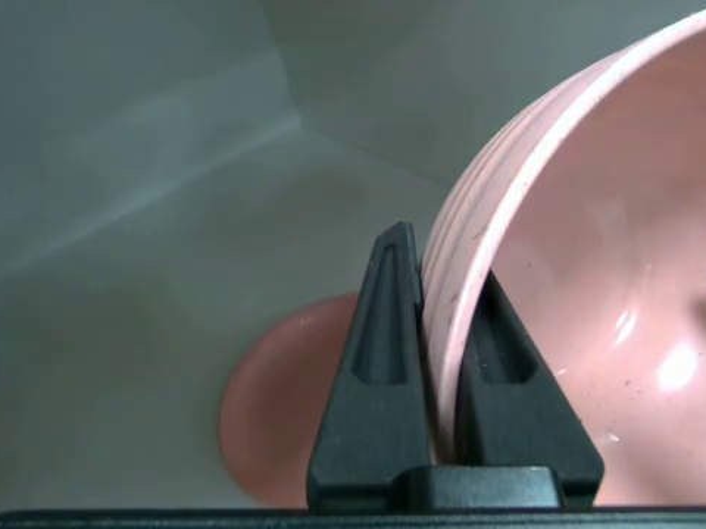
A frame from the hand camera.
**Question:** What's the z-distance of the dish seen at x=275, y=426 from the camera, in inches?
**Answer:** The camera is 12.6 inches from the dish seen at x=275, y=426.

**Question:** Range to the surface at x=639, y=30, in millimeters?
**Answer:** 277 millimeters, roughly.

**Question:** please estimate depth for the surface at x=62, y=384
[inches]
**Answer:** Depth: 15.9 inches.

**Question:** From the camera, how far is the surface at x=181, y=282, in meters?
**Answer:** I'd estimate 0.481 meters.

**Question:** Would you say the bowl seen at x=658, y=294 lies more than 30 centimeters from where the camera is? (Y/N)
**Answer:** N

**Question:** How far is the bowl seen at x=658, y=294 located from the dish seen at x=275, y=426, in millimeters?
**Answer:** Just about 244 millimeters.

